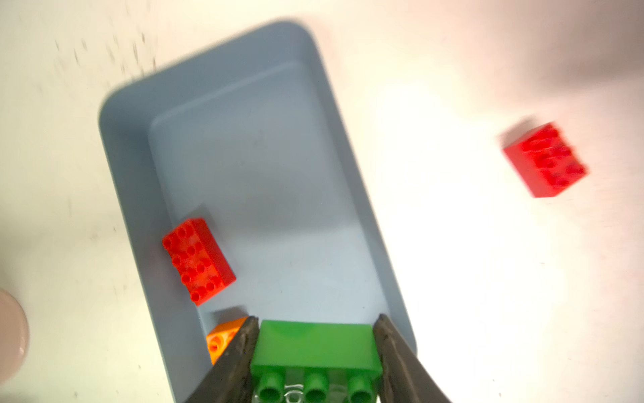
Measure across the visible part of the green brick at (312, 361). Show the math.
Actual span ≈ 4.1 cm
Opposite edges: (252, 361), (379, 361)
Span in pixels = 379 − 252 = 127 px
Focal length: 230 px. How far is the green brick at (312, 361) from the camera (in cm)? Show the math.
Depth = focal length × actual span / span in pixels = 230 × 4.1 / 127 = 7.4 cm
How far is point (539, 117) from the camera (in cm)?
19.8
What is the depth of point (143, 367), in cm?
21.4
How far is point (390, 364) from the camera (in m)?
0.073
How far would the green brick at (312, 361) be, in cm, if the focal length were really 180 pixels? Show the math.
Depth = focal length × actual span / span in pixels = 180 × 4.1 / 127 = 5.8 cm
